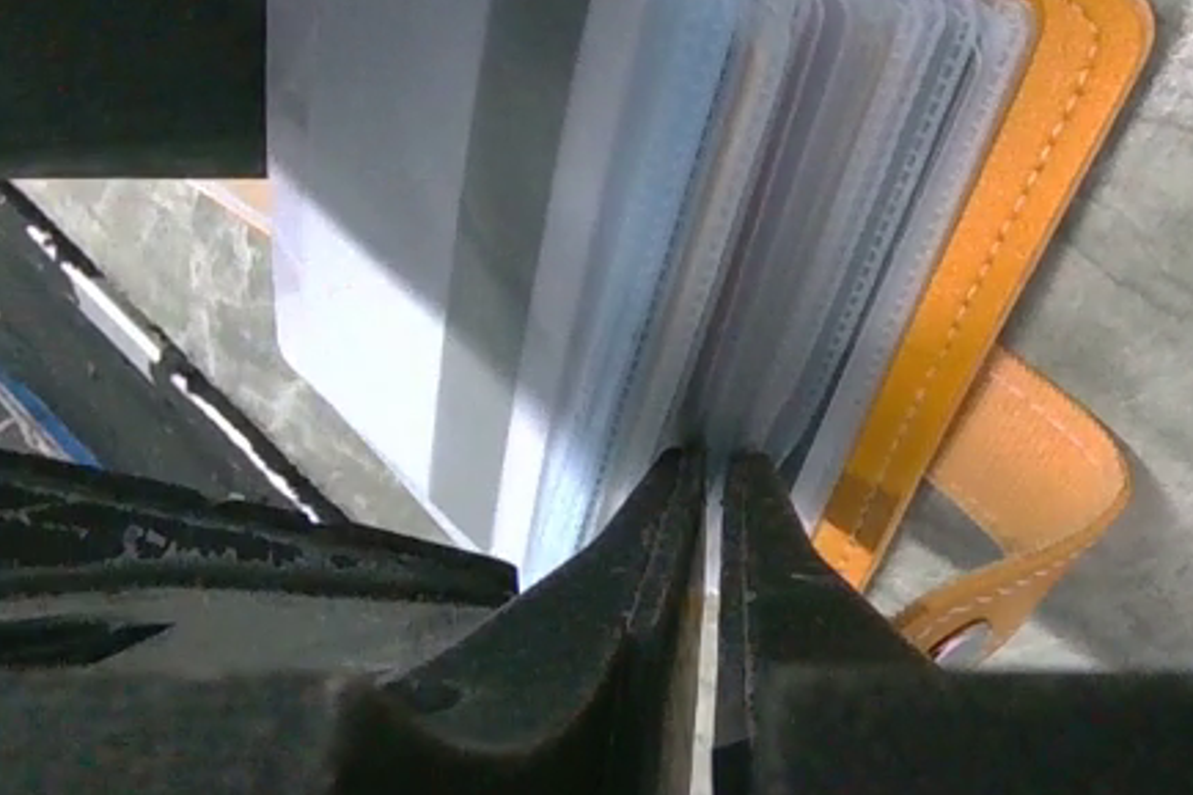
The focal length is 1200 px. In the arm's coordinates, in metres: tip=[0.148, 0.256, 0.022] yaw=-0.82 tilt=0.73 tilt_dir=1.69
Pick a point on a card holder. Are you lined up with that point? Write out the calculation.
Card holder: at (1026, 466)
Going straight down, the gripper lands at: (775, 427)
Gap right in the image ≈ 0.036 m
Gap up in the image ≈ 0.009 m, ignoring height (the point only appears below the landing spot because of the viewpoint)
Image right, in the arm's axes = (cos(yaw), sin(yaw)) = (cos(-0.82), sin(-0.82)) = (0.682, -0.731)
Image up, in the arm's axes = (-sin(yaw), cos(yaw)) = (0.731, 0.682)
Move = gap right · image right + gap up · image up = 0.036 · (0.682, -0.731) + 0.009 · (0.731, 0.682) = (0.031, -0.020) m
New position = tip + move = (0.148, 0.256) + (0.031, -0.020) = (0.179, 0.236) m
Distance to move = √(0.031² + (-0.020)²) = 0.037 m
Lined up (within 0.02 m)? 0.037 ≥ 0.02, so no
